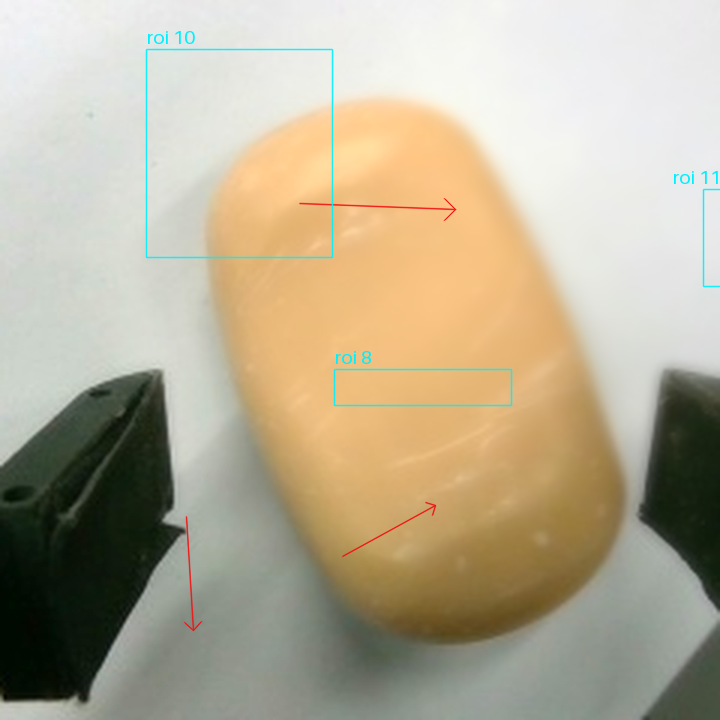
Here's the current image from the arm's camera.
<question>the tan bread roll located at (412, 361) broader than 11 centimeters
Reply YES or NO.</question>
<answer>NO</answer>
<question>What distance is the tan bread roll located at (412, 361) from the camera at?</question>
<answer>Its depth is about 10 centimeters.</answer>
